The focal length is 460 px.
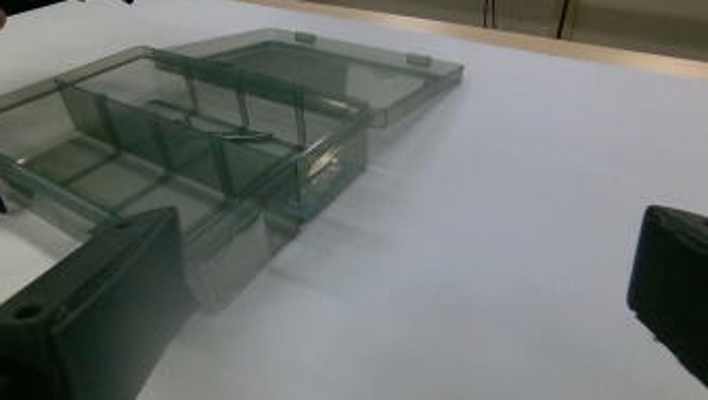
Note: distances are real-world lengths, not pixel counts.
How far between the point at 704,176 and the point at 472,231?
140 millimetres

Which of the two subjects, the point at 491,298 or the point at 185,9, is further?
the point at 185,9

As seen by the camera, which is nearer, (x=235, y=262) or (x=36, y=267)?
(x=235, y=262)

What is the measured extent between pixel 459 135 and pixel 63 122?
0.849ft

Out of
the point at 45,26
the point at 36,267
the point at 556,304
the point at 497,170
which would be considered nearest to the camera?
the point at 556,304

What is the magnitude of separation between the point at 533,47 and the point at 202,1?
0.395m

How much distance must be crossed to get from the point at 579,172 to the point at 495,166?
4.6cm

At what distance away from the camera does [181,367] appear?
0.171 meters

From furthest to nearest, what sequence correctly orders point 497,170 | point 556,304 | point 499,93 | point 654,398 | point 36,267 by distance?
point 499,93 → point 497,170 → point 36,267 → point 556,304 → point 654,398

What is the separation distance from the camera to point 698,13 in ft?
3.998

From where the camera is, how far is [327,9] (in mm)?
591

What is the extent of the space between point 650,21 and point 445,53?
123.6cm

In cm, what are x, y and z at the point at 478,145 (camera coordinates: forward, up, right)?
(28.0, 3.4, 7.8)

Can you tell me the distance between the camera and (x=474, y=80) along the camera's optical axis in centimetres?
35.2

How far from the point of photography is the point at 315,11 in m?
0.585

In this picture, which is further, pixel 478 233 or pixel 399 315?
pixel 478 233

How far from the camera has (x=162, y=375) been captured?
0.553ft

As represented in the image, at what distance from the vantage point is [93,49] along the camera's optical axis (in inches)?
17.53

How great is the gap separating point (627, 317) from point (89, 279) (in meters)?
0.186

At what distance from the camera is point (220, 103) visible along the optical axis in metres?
0.308

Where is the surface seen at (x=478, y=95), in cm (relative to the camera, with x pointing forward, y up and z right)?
(33.2, 7.7, 9.2)

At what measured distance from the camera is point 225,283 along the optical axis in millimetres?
185

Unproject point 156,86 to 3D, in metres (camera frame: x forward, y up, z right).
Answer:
(0.343, 0.085, -0.148)
